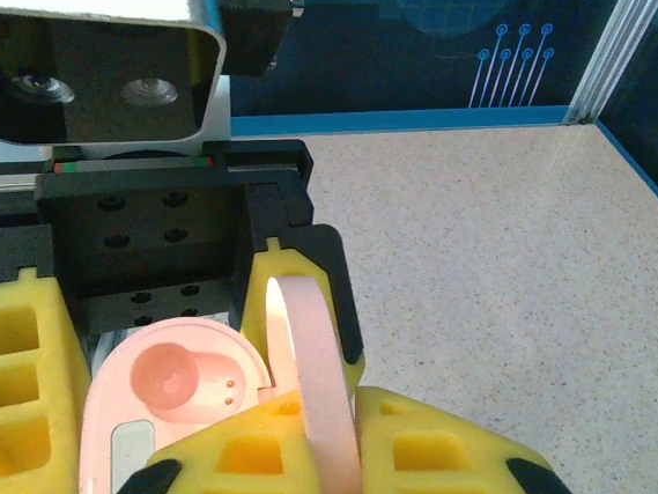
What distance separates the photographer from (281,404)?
8.1cm

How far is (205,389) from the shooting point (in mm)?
106

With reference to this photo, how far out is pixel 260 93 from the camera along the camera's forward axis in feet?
2.391

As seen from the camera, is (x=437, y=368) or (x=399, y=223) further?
(x=399, y=223)

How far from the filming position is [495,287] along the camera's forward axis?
0.522 meters

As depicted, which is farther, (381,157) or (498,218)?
(381,157)

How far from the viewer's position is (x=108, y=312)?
0.475ft

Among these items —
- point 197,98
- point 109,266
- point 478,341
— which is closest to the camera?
point 197,98

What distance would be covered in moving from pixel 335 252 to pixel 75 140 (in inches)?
2.73

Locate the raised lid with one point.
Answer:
[310,388]

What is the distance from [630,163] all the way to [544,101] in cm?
18.9

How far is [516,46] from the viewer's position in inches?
28.19

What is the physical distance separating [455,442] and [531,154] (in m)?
0.711

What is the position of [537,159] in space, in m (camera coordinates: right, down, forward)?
(0.320, -0.135, 0.687)

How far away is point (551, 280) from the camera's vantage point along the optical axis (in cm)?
53.2

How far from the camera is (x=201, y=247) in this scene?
0.142 m

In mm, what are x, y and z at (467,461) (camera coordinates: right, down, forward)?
(20, 31, 65)

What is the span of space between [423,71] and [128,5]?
733mm
